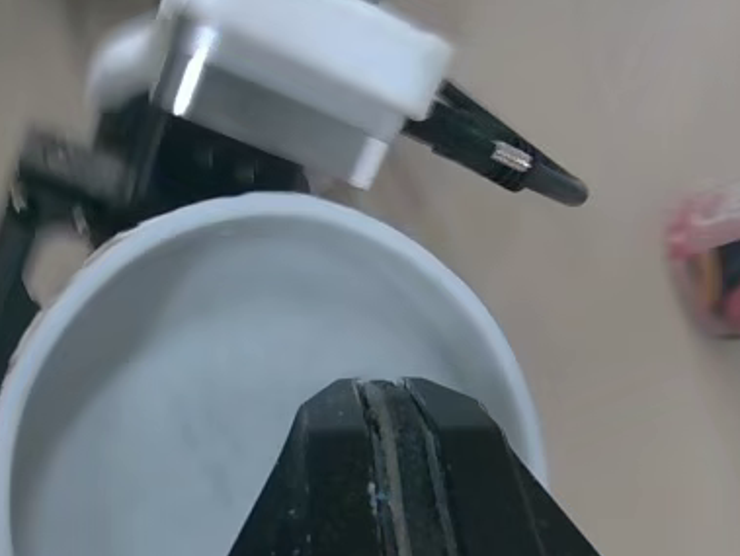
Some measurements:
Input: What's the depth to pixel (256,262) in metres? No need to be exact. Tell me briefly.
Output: The depth is 0.10 m.
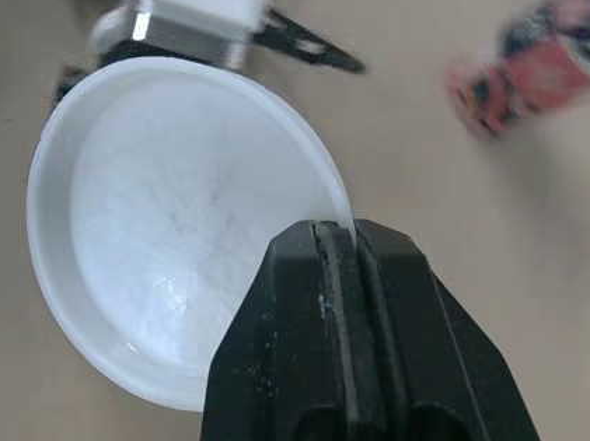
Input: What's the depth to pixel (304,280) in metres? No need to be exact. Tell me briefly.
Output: The depth is 0.07 m.
